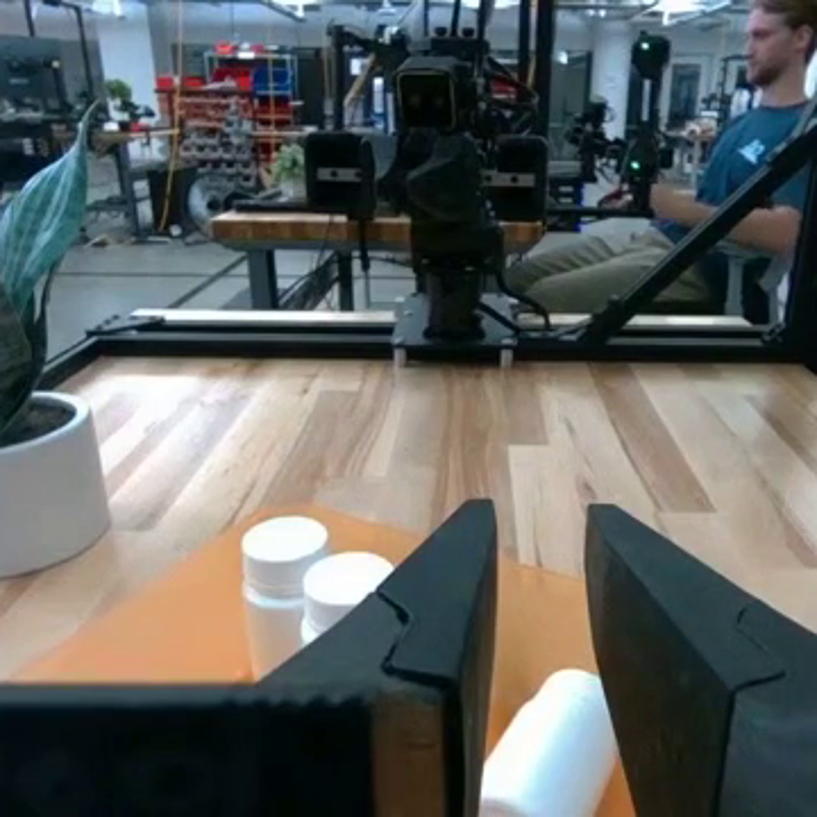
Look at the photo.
Query: Tell me the gap between the fingertips and the bottle @ (287, 543). Report lengths in mm.
Result: 224 millimetres
